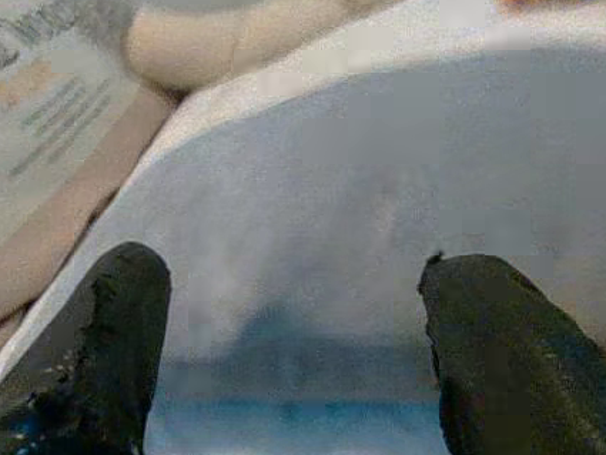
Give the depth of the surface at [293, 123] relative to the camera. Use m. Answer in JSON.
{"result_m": 0.309}
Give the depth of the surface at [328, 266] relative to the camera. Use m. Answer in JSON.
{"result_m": 0.232}
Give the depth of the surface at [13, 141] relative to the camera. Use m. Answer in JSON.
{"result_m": 0.774}
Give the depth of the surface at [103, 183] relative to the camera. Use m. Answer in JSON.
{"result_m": 0.874}
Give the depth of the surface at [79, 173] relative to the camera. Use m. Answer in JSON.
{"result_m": 0.842}
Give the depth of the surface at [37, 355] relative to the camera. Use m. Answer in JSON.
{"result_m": 0.067}
